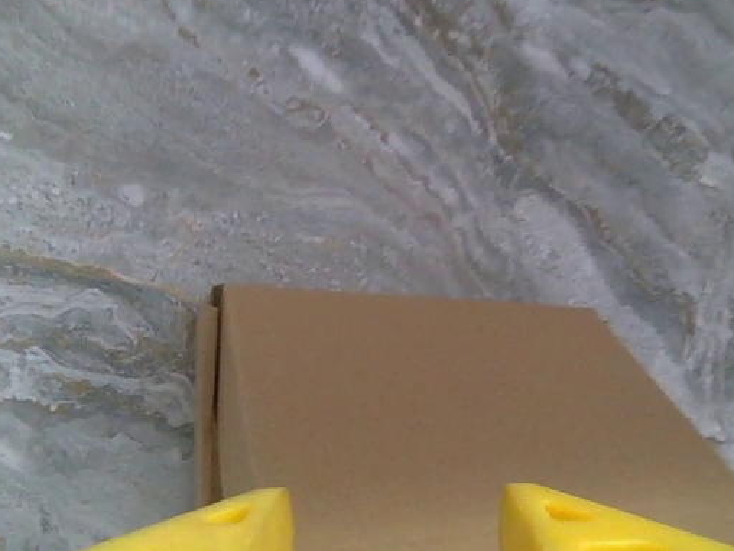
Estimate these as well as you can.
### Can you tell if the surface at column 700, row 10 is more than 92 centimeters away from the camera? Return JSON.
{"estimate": false}

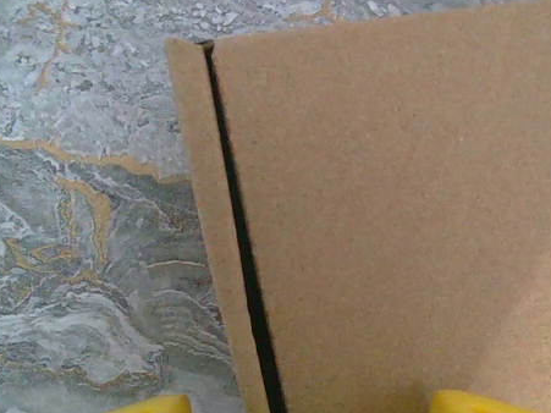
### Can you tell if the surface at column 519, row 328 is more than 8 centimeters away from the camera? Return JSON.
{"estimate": true}

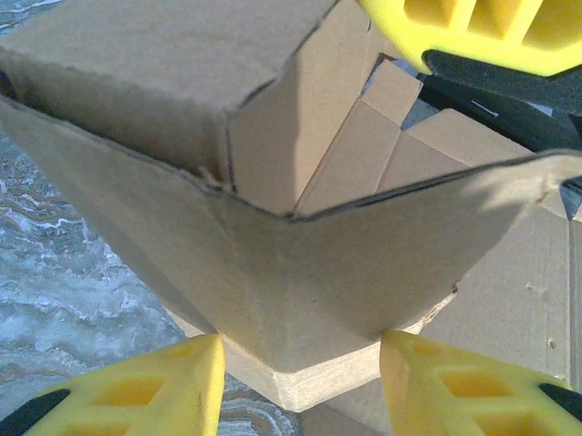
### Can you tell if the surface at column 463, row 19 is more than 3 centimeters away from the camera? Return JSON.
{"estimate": true}

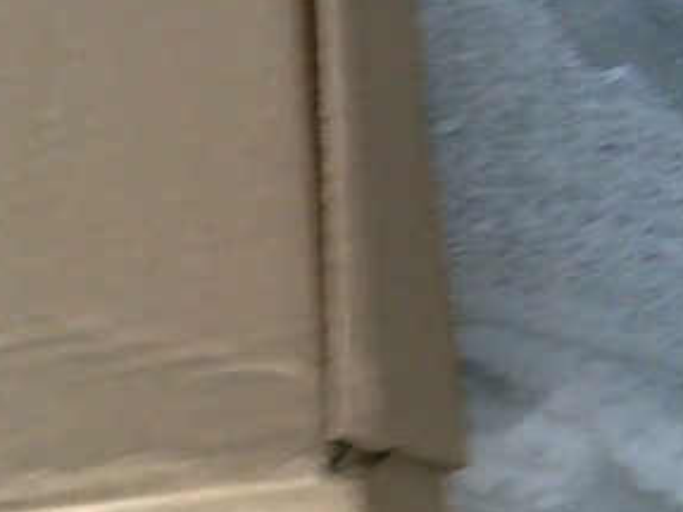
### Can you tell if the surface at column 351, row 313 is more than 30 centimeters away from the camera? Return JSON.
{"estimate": false}

